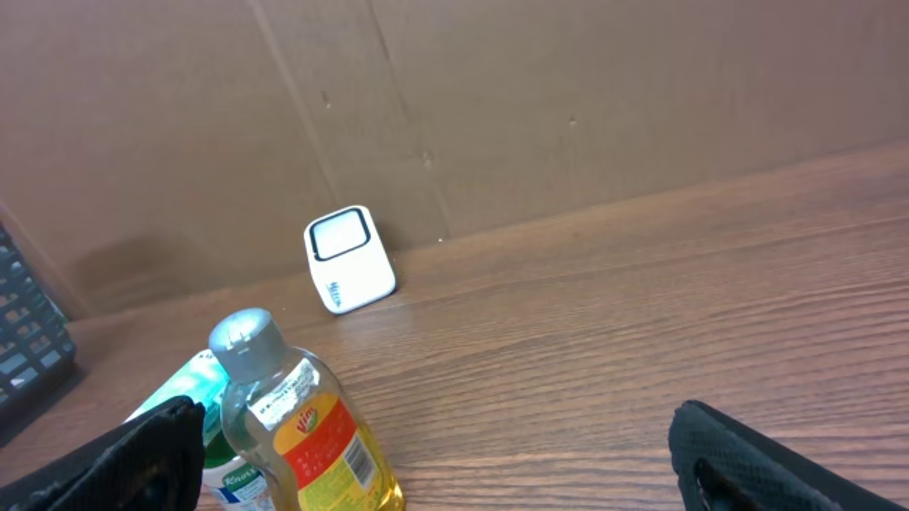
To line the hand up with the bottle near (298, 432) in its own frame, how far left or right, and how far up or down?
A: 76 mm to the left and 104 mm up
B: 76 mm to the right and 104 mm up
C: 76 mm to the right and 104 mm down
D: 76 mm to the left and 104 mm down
D

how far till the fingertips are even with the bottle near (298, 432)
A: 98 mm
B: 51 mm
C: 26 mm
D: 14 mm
A

